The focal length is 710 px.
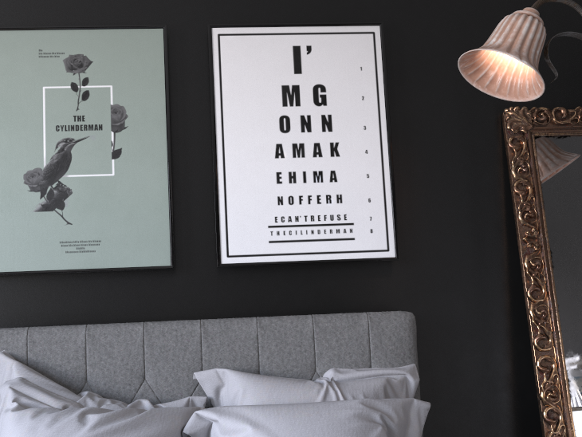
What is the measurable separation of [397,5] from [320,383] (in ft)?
5.81

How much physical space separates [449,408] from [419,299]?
0.49 metres

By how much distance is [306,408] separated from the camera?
2.41 metres

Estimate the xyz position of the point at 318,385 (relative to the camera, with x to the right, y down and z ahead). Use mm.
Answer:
(105, 638, 2691)

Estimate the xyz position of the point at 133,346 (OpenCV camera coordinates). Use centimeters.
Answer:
(-63, 51, 278)

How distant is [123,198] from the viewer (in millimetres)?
2980

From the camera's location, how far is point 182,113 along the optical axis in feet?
10.2

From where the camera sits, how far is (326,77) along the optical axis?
10.4ft

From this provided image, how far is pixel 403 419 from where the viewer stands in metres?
2.52

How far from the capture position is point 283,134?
3.12m

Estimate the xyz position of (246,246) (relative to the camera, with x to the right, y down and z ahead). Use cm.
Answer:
(-19, 12, 302)

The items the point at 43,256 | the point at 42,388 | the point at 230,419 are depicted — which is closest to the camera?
the point at 230,419

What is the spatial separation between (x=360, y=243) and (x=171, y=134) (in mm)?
959

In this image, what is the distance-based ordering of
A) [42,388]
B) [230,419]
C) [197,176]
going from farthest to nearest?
[197,176] > [42,388] > [230,419]

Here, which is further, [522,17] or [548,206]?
[548,206]

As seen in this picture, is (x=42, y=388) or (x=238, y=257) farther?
(x=238, y=257)

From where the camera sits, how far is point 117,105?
9.97 feet

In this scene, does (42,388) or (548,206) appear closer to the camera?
(42,388)

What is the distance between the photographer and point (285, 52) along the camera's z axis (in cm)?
317

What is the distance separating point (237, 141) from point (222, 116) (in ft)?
0.41

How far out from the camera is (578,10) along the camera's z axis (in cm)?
269

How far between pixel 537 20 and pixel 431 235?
1.02 m

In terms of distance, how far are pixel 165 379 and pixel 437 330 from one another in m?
1.20
